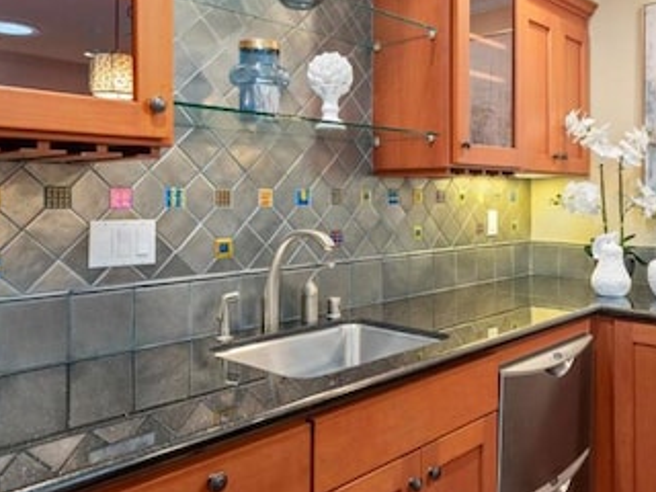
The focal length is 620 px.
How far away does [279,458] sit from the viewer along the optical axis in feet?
3.93

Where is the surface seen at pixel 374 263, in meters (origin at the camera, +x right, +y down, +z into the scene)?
(0.17, 0.06, 2.20)

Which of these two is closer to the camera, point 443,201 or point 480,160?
point 480,160

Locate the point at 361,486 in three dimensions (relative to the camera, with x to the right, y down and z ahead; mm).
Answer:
(80, 508, 1351)

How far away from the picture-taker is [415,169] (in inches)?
80.9

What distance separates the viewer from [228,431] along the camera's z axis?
3.61 ft

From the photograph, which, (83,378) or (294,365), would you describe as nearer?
(83,378)

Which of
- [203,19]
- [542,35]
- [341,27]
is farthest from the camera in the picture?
[542,35]

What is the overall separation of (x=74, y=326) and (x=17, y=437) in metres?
0.48

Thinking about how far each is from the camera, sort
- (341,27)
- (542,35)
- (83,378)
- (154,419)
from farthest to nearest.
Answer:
(542,35), (341,27), (83,378), (154,419)

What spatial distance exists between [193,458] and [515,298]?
1.55 metres

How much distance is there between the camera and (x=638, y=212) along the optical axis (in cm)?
260

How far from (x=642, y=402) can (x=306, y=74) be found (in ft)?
5.23

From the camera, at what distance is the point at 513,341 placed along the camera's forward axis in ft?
5.76

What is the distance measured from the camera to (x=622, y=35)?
2613 mm

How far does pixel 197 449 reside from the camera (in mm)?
1073

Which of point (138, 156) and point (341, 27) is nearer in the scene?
point (138, 156)

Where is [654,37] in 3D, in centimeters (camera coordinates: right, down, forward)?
(142, -90, 248)

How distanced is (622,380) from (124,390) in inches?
65.2

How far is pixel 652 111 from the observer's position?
8.22ft

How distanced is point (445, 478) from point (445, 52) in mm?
1279

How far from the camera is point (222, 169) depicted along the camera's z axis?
5.89 ft

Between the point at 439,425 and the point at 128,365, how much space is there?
2.44ft
